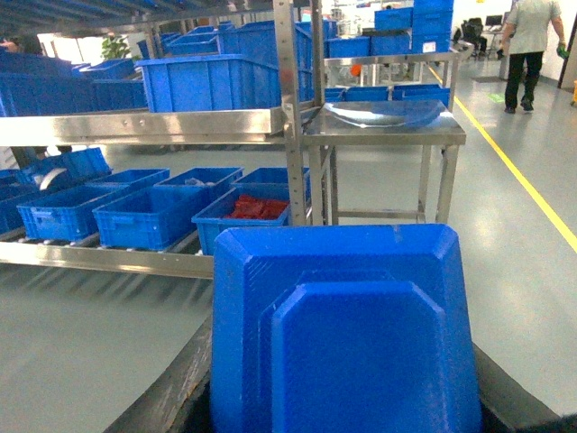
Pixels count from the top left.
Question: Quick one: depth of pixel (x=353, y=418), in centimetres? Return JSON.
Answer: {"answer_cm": 6.5}

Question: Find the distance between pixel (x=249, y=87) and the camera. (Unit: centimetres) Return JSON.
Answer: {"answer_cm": 115.5}

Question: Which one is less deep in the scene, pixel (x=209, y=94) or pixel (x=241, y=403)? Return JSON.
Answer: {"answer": "pixel (x=241, y=403)"}

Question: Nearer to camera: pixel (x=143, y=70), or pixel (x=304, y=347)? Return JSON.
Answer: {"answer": "pixel (x=304, y=347)"}

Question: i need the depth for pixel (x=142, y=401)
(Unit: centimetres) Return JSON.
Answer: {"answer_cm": 6.4}

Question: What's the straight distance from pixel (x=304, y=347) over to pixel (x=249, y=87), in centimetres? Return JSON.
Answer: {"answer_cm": 119.6}

